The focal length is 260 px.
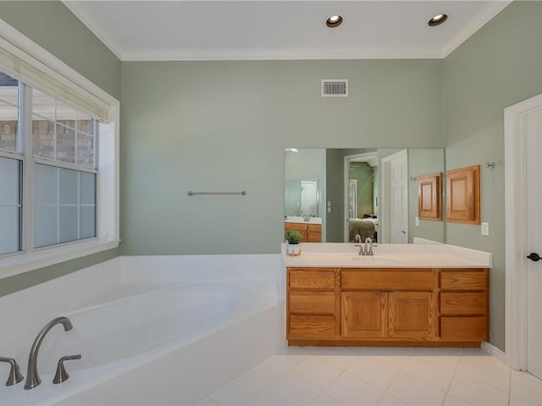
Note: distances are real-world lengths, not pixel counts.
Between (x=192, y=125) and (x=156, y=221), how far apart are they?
107 centimetres

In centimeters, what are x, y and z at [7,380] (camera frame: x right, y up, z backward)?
(-125, -84, -116)

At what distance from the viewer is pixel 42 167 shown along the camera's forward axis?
185 cm

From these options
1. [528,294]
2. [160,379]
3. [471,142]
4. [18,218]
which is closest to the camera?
[160,379]

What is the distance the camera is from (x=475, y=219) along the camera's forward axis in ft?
7.64

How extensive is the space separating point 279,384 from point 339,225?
155 centimetres

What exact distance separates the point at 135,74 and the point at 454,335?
3813mm

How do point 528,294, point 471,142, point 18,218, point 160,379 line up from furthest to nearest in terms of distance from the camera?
point 471,142
point 528,294
point 18,218
point 160,379

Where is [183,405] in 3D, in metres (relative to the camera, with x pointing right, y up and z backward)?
(-0.51, -1.19, -1.48)

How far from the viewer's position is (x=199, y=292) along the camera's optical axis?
2.38m

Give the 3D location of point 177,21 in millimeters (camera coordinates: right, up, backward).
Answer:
(-802, 1557, -2162)

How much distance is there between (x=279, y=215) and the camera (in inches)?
106

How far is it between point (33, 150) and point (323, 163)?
8.04ft

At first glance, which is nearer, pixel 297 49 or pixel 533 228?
pixel 533 228

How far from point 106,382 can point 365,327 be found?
73.0 inches

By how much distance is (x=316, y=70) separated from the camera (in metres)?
2.67

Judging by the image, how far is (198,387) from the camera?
61.0 inches

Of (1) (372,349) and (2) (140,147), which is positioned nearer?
(1) (372,349)

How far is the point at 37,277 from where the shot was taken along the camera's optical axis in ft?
5.44

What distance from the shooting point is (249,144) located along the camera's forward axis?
267cm

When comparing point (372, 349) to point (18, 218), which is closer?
point (18, 218)

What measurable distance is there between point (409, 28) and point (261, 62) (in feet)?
4.50

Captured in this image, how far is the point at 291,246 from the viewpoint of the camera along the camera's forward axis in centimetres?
265
